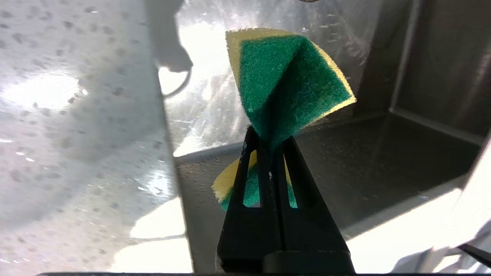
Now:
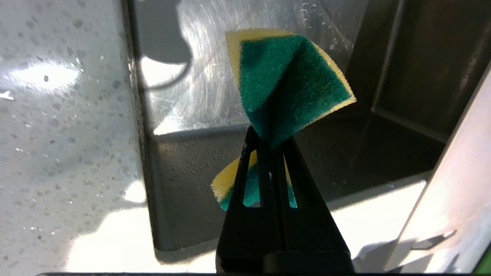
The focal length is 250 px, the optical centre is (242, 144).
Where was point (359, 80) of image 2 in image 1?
[376, 81]
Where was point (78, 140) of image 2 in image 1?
[121, 205]
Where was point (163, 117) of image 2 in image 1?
[182, 139]
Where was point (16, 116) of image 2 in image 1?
[60, 192]
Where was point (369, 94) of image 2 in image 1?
[388, 95]
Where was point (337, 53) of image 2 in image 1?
[353, 54]
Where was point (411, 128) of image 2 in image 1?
[434, 127]
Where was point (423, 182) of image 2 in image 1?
[456, 190]
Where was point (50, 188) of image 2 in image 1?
[95, 255]
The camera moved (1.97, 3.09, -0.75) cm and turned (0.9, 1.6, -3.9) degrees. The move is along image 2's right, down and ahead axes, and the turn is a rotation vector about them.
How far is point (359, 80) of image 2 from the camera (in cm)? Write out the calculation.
Match in image 1: (376, 81)
Lens distortion: small
With the camera's turn undone = (376, 81) rotated by (-0.9, -1.6, 3.9) degrees = (370, 95)
Shift in y = 95 − 80 = 15 px
Pixels from centre = 95 − 144 = -49 px
Depth = (focal length × move down − pixels from centre × move ahead) / shift = (250 × 3.09 − (-49) × (-0.75)) / 15 = (772.5 − 36.75) / 15 = 735.75 / 15 = 49.0 cm
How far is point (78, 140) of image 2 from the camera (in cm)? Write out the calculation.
Match in image 1: (121, 205)
Lens distortion: small
With the camera's turn undone = (121, 205) rotated by (-0.9, -1.6, 3.9) degrees = (108, 201)
Shift in y = 201 − 140 = 61 px
Pixels from centre = 201 − 144 = 57 px
Depth = (focal length × move down − pixels from centre × move ahead) / shift = (250 × 3.09 − 57 × (-0.75)) / 61 = (772.5 − (-42.75)) / 61 = 815.25 / 61 = 13.4 cm
